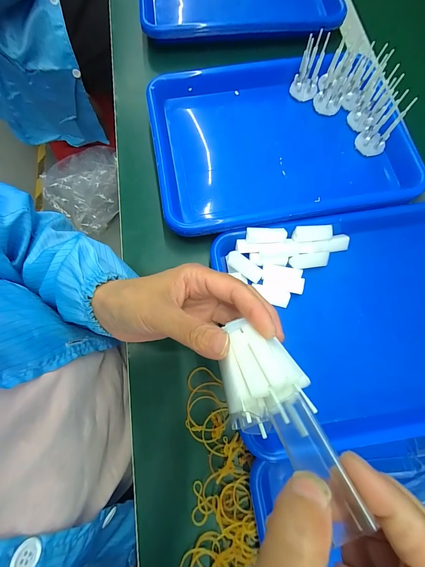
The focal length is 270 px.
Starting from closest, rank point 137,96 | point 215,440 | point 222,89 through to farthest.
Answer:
point 215,440, point 222,89, point 137,96

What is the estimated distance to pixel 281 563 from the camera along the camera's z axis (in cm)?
9.6

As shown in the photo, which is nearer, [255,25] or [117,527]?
[117,527]

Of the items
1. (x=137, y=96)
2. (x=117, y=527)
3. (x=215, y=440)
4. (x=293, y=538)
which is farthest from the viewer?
(x=137, y=96)

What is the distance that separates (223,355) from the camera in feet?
0.566

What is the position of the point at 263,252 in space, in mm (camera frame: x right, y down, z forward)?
(63, -39, 334)

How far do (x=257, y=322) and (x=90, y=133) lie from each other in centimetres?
107.8

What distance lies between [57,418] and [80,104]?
3.088 feet

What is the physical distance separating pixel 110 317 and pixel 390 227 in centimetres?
35.7

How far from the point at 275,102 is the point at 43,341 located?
1.436ft

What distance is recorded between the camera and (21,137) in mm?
954

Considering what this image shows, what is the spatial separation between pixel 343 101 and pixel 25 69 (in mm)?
817

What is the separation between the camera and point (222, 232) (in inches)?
13.03

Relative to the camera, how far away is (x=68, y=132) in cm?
95.2

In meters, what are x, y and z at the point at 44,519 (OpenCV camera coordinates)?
(-0.122, 0.172, 0.200)

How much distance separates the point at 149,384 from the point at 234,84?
1.417ft

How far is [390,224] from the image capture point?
35.4cm

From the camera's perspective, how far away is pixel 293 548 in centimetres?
9.7

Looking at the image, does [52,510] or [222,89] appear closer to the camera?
[52,510]

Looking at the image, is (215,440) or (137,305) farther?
(215,440)

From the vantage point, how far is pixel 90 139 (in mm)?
993

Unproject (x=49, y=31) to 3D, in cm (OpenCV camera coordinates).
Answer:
(-40.7, -63.1, 66.2)

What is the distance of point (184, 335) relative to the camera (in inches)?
7.09
